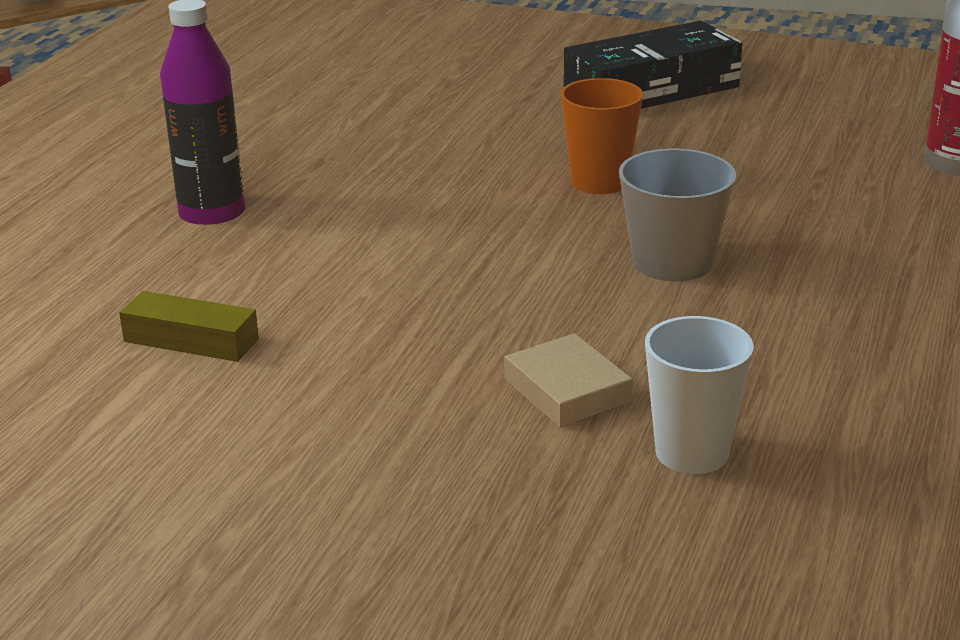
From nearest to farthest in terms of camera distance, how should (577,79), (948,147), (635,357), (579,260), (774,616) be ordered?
(774,616) → (635,357) → (579,260) → (948,147) → (577,79)

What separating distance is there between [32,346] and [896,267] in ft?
2.218

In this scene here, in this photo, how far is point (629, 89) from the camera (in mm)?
1347

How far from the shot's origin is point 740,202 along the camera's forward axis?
1331mm

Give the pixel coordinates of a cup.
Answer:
[600, 131]

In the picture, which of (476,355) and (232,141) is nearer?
(476,355)

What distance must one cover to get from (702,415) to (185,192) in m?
0.547

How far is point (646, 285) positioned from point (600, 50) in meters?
0.396

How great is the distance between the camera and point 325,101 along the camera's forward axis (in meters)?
1.548

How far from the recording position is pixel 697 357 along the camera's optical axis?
3.297 ft

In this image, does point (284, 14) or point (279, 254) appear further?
point (284, 14)

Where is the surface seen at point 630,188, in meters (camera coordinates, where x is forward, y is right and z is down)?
(1.179, 0.116, -0.101)

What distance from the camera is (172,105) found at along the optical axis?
1.264 metres

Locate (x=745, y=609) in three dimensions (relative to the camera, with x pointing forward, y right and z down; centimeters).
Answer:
(87.7, 15.2, 16.6)

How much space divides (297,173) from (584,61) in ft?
1.021

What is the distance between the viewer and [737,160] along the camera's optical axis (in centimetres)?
140.6

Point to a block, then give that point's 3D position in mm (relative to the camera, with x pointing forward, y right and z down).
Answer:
[189, 325], at (1117, -212, 4)

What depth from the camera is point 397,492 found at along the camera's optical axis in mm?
979

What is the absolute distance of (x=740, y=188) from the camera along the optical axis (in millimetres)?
1355
